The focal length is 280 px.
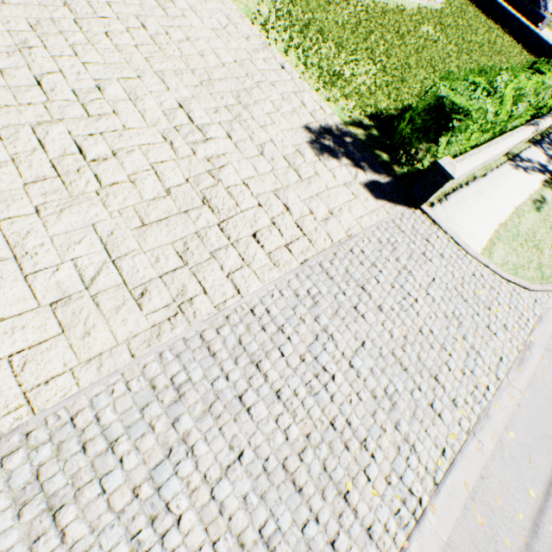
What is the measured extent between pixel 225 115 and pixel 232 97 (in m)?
0.64

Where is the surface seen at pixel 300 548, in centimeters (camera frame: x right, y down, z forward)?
(24, 264, 267)

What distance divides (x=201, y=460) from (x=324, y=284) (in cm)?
271

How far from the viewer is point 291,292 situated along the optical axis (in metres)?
3.98

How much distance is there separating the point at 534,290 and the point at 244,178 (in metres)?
6.38

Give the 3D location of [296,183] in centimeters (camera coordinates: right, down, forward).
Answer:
(37, -170, 505)

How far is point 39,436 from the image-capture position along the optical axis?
8.15 ft

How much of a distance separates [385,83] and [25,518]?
10.9 meters

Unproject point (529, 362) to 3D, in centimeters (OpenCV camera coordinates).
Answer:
(446, 153, 486)

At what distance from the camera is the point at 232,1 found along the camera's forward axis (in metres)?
7.44

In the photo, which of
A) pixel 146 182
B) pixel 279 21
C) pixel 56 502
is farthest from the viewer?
pixel 279 21

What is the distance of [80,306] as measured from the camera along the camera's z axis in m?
3.06

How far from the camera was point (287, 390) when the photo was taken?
10.9ft

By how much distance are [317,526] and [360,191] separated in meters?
5.23

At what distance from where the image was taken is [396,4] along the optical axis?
40.0ft

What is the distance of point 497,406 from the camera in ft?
13.8

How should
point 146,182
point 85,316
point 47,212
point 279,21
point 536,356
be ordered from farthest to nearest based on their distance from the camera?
point 279,21 → point 536,356 → point 146,182 → point 47,212 → point 85,316

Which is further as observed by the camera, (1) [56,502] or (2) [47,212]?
(2) [47,212]

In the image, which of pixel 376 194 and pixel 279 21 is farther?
pixel 279 21

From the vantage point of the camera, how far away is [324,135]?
6016 mm

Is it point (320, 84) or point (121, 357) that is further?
point (320, 84)

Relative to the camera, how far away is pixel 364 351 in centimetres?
387

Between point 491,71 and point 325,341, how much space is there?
7.01 m
